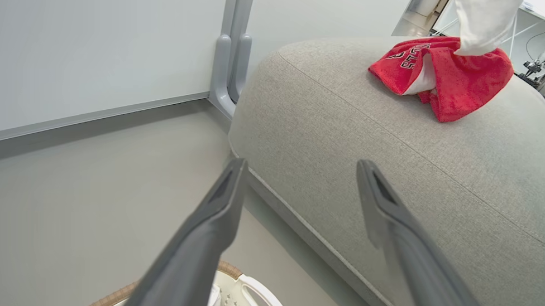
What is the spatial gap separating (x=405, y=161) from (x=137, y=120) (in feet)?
2.272

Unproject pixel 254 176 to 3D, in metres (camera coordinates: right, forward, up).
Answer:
(-0.035, 0.556, -0.049)

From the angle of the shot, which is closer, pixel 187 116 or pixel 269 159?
pixel 269 159

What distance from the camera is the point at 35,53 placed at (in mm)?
507

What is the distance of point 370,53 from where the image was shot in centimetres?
52.8

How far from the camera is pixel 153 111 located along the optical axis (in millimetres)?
817

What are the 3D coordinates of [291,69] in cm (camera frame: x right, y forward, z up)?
(3.3, 46.8, 14.0)

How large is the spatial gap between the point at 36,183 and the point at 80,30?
310mm

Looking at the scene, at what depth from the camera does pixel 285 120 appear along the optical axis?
1.515ft

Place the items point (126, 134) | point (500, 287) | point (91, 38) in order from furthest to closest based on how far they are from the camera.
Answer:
point (126, 134), point (91, 38), point (500, 287)

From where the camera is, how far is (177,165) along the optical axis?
2.246 feet

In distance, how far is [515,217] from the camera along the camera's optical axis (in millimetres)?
296

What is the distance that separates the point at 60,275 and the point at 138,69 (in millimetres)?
444

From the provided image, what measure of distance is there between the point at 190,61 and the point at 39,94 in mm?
324

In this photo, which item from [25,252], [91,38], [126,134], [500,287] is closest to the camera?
[500,287]

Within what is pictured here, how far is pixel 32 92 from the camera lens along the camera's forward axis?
0.539m

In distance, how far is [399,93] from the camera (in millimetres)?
395

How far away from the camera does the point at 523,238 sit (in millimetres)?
286

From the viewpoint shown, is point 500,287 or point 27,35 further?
point 27,35

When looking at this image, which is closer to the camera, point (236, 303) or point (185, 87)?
point (236, 303)

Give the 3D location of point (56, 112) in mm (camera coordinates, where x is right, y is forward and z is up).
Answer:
(-449, 591, 84)

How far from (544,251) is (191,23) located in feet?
2.506

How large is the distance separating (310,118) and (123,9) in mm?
433
